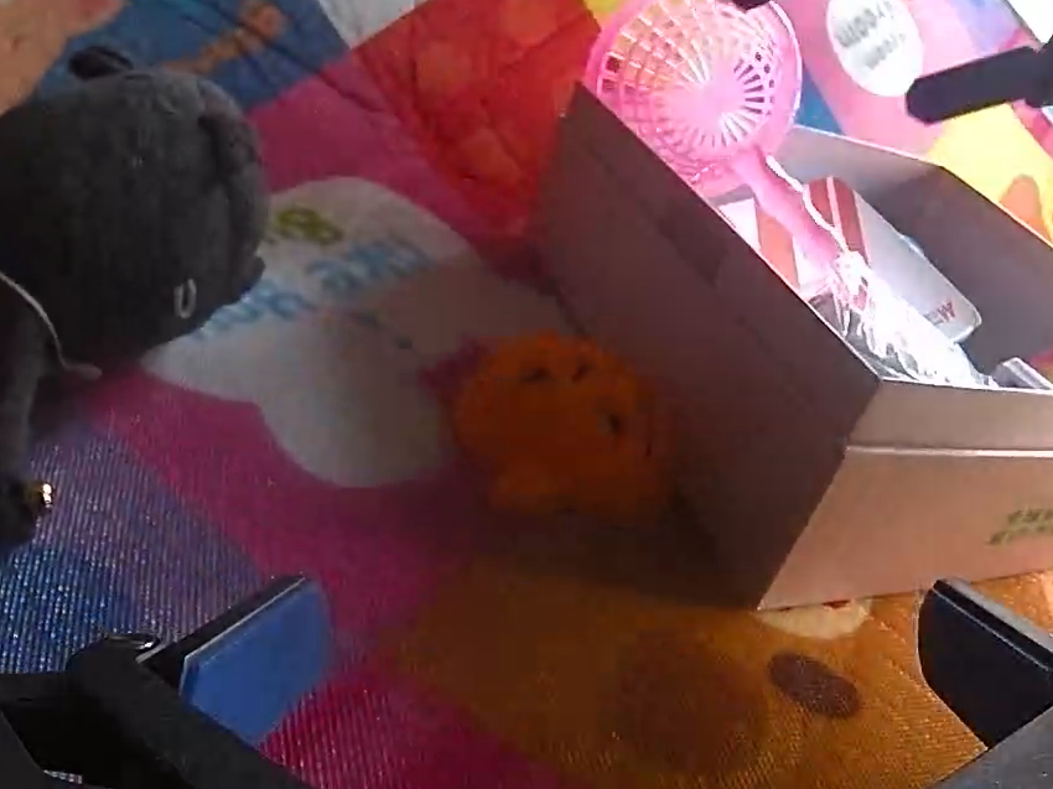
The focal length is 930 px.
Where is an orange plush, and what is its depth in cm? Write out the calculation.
Location: (561, 422)
Endpoints: (454, 416), (667, 431)
Span in pixels = sqrt((667 - 454)^2 + (431 - 416)^2) = 214 px
True span ≈ 5.5 cm
Depth = focal length * true span / span in pixels = 930 * 5.5 / 214 = 23.9 cm
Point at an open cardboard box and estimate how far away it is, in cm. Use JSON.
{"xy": [802, 396], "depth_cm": 21.0}
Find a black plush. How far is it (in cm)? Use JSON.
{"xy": [102, 217], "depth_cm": 18.2}
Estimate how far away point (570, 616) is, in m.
0.200
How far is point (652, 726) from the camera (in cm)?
18.0
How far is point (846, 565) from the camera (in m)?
0.220
